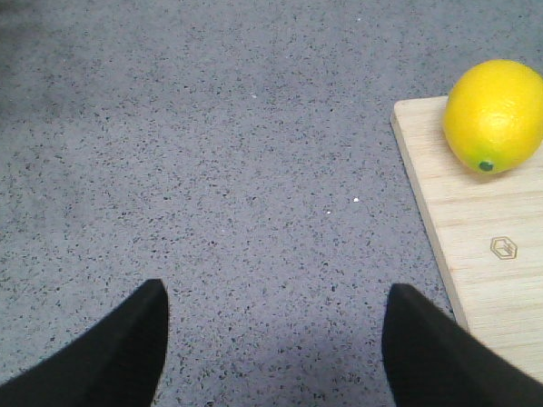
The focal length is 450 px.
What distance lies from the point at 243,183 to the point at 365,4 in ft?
0.825

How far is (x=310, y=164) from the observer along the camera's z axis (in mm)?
358

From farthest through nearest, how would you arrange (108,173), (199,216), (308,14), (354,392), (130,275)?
1. (308,14)
2. (108,173)
3. (199,216)
4. (130,275)
5. (354,392)

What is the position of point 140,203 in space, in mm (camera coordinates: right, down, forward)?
(-100, 0, 343)

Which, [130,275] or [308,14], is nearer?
[130,275]

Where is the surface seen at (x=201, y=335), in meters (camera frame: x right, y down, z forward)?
(-0.045, 0.084, 0.292)

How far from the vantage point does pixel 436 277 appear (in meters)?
0.307

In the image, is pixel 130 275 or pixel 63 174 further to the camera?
pixel 63 174

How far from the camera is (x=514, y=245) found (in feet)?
0.977

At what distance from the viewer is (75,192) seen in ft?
1.148

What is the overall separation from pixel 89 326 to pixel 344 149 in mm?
226

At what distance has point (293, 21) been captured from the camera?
17.65 inches

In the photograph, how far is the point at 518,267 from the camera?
0.290 m

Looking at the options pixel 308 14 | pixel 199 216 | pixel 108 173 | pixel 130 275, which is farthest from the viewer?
pixel 308 14

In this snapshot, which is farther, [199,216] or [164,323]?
[199,216]

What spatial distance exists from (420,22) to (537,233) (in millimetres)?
248

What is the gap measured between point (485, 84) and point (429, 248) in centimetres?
11.7

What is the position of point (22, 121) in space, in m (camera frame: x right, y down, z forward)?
(-0.213, -0.070, 0.388)

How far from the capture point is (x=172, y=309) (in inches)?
11.85

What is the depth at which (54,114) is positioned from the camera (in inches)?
15.37

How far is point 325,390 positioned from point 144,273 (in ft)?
0.464

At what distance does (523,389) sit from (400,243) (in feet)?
0.831

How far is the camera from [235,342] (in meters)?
0.289
